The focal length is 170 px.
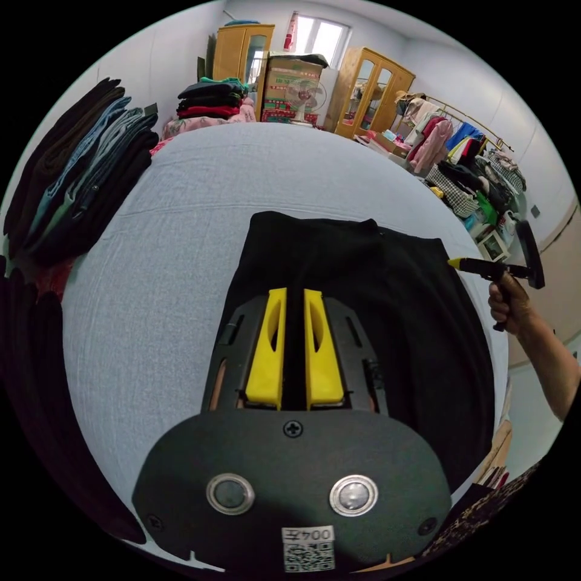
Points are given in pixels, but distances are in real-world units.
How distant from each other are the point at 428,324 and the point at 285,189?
0.32 m

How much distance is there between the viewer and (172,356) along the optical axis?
0.466ft

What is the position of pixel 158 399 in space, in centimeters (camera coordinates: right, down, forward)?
(-13.5, 10.4, 12.1)

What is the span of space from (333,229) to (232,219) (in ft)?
0.48

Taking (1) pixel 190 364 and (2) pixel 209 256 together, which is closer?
(1) pixel 190 364

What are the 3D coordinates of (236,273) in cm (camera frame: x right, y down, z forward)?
(-6.3, -2.5, 18.6)

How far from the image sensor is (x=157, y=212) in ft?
0.69

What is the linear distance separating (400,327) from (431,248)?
0.21m

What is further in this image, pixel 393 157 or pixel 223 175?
pixel 393 157

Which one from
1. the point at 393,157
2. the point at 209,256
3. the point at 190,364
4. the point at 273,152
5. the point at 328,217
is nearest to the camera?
the point at 190,364

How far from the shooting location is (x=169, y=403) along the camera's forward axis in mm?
123

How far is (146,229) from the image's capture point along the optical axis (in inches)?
7.66

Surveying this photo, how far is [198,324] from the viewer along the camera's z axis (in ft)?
0.52

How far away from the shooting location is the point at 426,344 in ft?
0.63

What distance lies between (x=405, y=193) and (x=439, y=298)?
1.095 ft

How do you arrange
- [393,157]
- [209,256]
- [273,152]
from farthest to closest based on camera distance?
[393,157]
[273,152]
[209,256]

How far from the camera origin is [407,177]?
457mm

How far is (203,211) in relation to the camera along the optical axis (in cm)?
22.1

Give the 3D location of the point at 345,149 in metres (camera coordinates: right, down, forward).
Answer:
(0.180, -0.498, 0.438)

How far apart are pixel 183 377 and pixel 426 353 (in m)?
0.30

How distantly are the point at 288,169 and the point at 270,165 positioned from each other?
4.2cm

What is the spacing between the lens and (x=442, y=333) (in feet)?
0.67

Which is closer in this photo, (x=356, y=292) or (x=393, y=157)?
(x=356, y=292)
